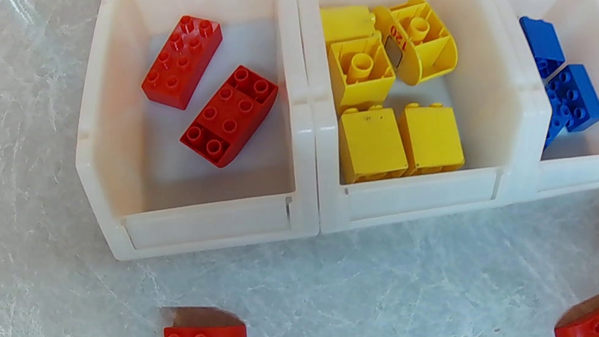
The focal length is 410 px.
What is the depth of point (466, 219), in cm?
26.9
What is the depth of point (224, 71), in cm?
26.8
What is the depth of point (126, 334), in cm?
21.4
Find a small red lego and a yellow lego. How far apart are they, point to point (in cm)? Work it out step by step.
Small red lego: at (594, 334), depth: about 23.8 cm
Yellow lego: at (428, 130), depth: about 24.2 cm
Difference across the image: about 18.4 cm
Depth difference = 24.2 - 23.8 = 0.4 cm
Total distance = sqrt(difference across the image^2 + depth difference^2) = sqrt(18.4^2 + 0.4^2) = 18.4 cm
